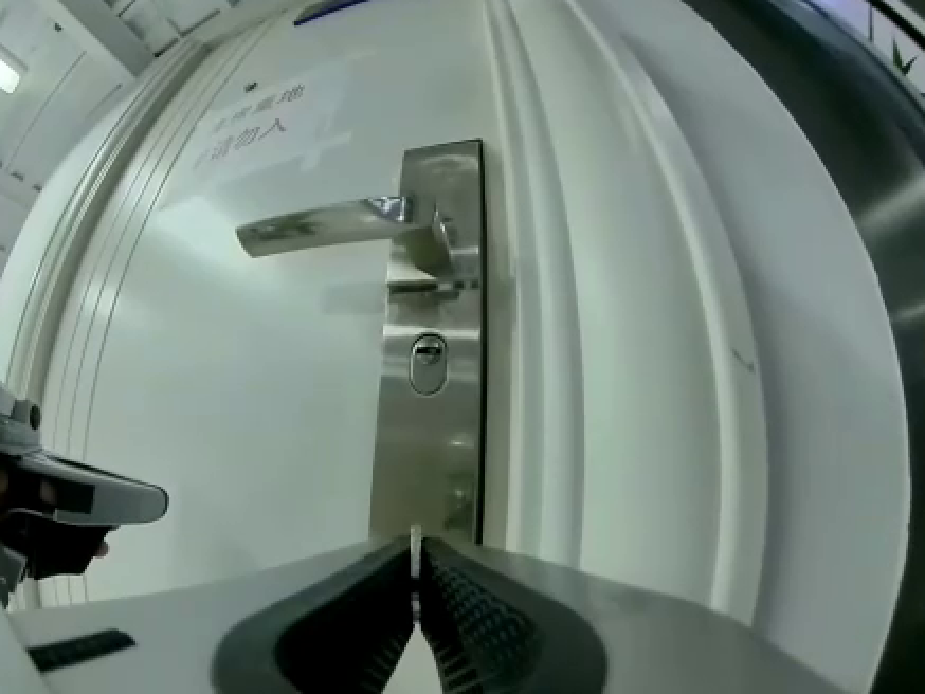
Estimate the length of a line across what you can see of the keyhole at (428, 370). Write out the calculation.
Real size ≈ 3.9 cm
Edge pixels: (428, 333), (428, 396)
Size in the image = 396 - 333 = 63 px
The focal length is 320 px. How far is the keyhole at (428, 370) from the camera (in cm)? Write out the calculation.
Distance = focal length · real size / size in the image = 320 · 3.9 / 63 = 19.8 cm
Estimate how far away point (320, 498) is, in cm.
20.3
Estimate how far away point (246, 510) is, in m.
0.217
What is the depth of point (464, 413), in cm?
17.9
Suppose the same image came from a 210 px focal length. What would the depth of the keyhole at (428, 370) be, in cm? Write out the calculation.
Distance = focal length · real size / size in the image = 210 · 3.9 / 63 = 13.0 cm
